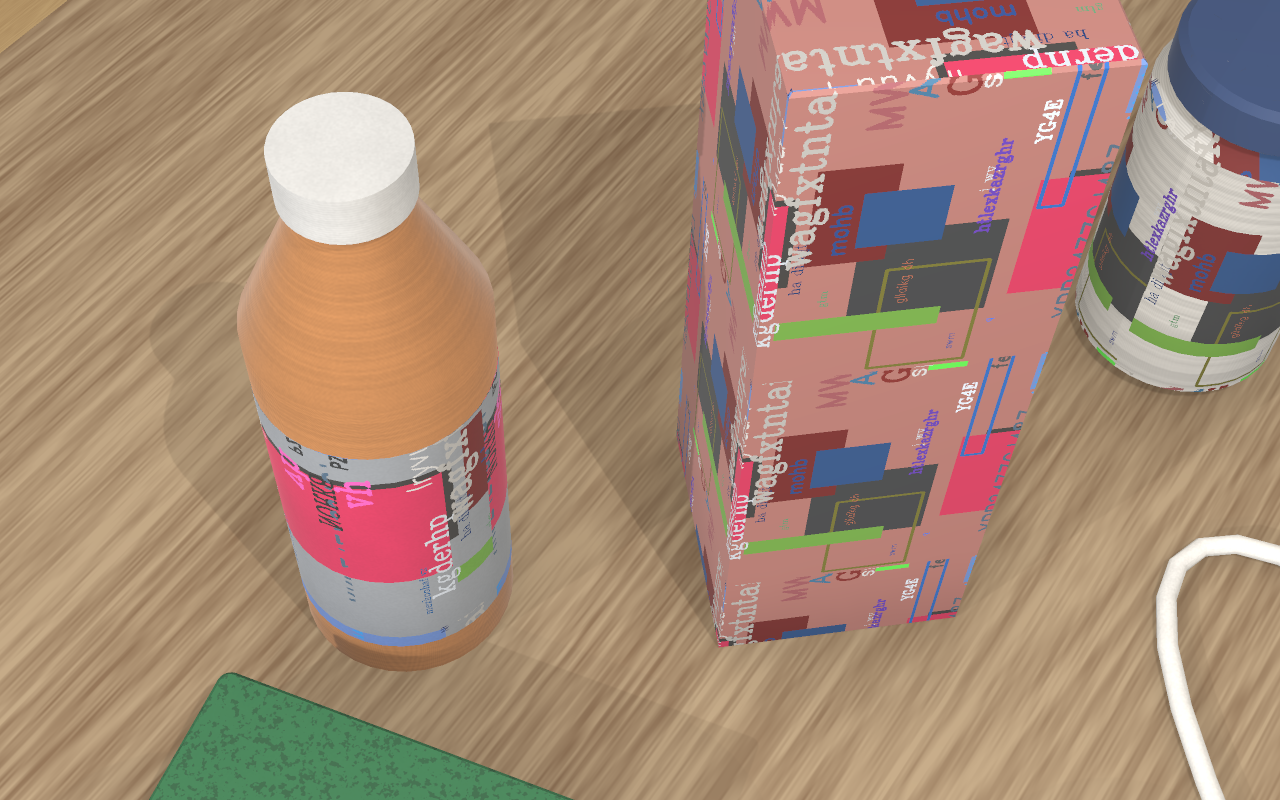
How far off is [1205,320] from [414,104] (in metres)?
0.27

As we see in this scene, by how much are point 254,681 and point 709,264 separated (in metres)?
0.16

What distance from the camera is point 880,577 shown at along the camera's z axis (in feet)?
1.56

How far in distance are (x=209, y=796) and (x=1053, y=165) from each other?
0.25 m

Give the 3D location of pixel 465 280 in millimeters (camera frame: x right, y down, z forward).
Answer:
(-38, -26, 395)

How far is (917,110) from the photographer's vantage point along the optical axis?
330mm

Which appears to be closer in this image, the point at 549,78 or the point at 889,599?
the point at 889,599

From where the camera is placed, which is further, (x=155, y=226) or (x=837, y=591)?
(x=155, y=226)

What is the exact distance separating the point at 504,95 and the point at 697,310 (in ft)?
0.60

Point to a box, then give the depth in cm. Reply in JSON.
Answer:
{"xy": [879, 287], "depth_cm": 37.2}

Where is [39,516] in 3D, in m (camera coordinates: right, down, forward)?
(-0.171, 0.033, 0.515)

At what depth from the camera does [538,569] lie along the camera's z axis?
1.670ft

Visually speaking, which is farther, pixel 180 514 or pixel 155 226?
pixel 155 226

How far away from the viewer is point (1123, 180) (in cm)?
51.0

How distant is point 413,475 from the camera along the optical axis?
413mm

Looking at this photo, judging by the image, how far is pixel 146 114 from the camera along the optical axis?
60.6 centimetres

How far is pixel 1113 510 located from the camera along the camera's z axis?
52.5cm

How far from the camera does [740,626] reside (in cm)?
48.7
